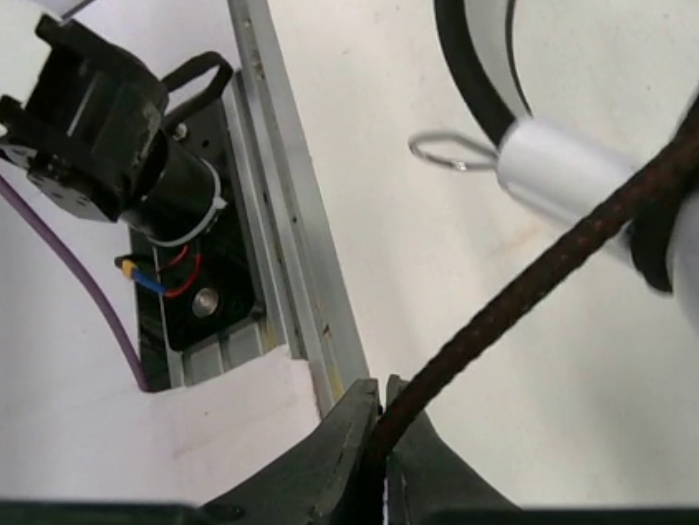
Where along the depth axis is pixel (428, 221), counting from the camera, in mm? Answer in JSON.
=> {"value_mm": 380}
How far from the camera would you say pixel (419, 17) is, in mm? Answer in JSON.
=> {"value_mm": 449}
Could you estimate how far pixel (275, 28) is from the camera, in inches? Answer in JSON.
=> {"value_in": 20.3}
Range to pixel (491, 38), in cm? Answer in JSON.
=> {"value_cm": 16.3}
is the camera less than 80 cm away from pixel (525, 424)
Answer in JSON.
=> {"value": true}
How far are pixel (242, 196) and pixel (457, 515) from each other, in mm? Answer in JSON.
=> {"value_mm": 438}
